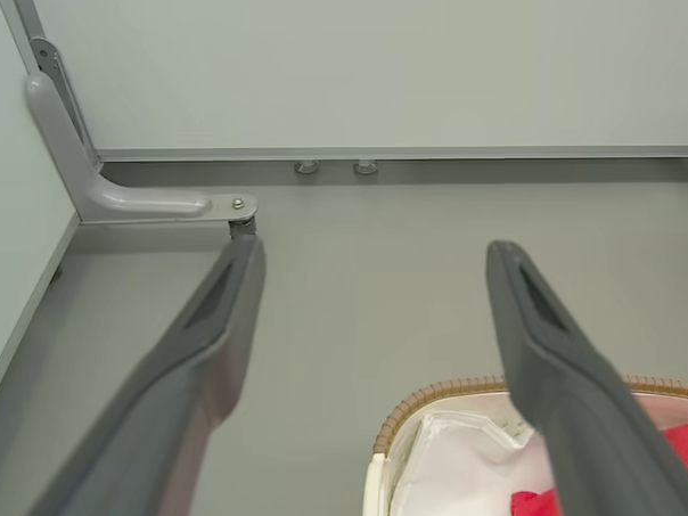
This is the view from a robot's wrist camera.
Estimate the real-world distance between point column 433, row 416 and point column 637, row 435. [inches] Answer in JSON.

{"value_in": 14.4}

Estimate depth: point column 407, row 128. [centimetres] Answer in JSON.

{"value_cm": 74.2}

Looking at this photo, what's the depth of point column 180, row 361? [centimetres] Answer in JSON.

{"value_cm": 7.9}

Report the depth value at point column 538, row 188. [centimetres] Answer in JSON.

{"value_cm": 82.7}

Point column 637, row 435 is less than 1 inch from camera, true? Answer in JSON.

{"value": false}

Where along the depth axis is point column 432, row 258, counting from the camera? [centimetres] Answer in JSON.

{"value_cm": 72.6}

